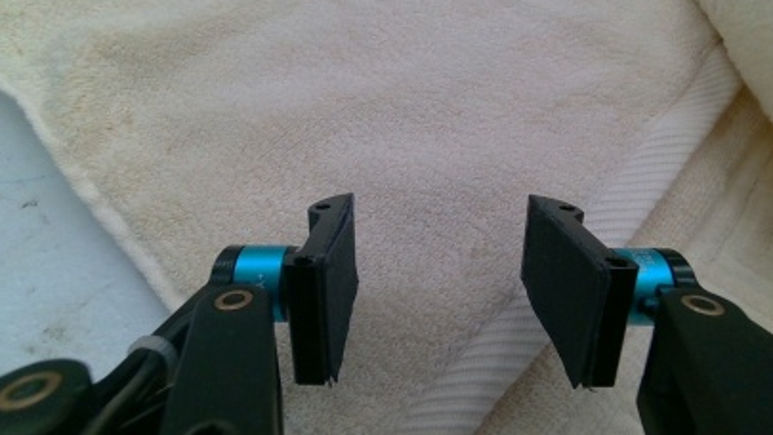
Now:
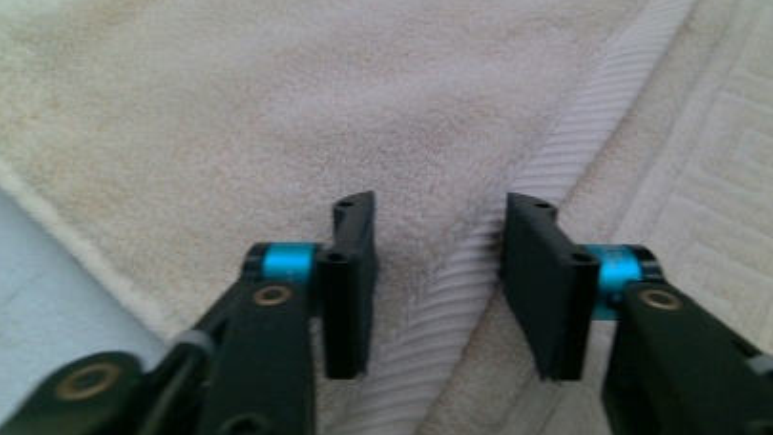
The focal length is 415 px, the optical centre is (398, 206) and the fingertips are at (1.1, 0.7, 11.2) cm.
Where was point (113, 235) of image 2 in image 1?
[174, 256]
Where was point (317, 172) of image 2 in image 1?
[364, 219]
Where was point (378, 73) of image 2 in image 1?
[431, 129]
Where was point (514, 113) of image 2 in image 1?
[555, 190]
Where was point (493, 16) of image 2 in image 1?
[542, 86]
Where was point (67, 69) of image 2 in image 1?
[144, 92]
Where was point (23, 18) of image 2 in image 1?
[110, 33]
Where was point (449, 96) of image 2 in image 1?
[495, 167]
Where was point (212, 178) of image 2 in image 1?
[265, 209]
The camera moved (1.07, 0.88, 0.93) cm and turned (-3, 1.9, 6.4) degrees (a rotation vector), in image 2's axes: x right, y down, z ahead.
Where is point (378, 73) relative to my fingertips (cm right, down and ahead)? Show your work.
In image 1: (431, 129)
Lens distortion: small
Corrected for the turn = (431, 129) rotated by (3, -1.9, -6.4) degrees = (407, 104)
Shift in y = 104 - 73 = 31 px
Pixels from centre = 104 - 206 = -102 px
Depth = (focal length * move down - pixels from centre * move ahead) / shift = (415 * 0.88 - (-102) * 0.93) / 31 = (365.2 - (-94.86)) / 31 = 460.06 / 31 = 14.8 cm
Right of the camera = (x - centre x) * depth / focal length = (378 - 398) * 14.8 / 415 = -0.7 cm
Down from the camera = (y - centre y) * depth / focal length = (73 - 206) * 14.8 / 415 = -4.7 cm
Offset = (right, down, depth) - fingertips = (-0.7, -4.7, 14.8) - (1.1, 0.7, 11.2) = (-1.8, -5.4, 3.6) cm
Would the fingertips close on that exact spot? no
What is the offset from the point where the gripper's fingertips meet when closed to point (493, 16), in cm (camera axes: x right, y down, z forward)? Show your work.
In image 1: (542, 86)
Lens distortion: small
Corrected for the turn = (542, 86) rotated by (3, -1.9, -6.4) degrees = (514, 49)
Shift in y = 49 - 16 = 33 px
Pixels from centre = 49 - 206 = -157 px
Depth = (focal length * move down - pixels from centre * move ahead) / shift = (415 * 0.88 - (-157) * 0.93) / 33 = (365.2 - (-146.01)) / 33 = 511.21 / 33 = 15.5 cm
Right of the camera = (x - centre x) * depth / focal length = (493 - 398) * 15.5 / 415 = 3.5 cm
Down from the camera = (y - centre y) * depth / focal length = (16 - 206) * 15.5 / 415 = -7.1 cm
Offset = (right, down, depth) - fingertips = (3.5, -7.1, 15.5) - (1.1, 0.7, 11.2) = (2.4, -7.8, 4.3) cm
Would the fingertips close on that exact spot? no
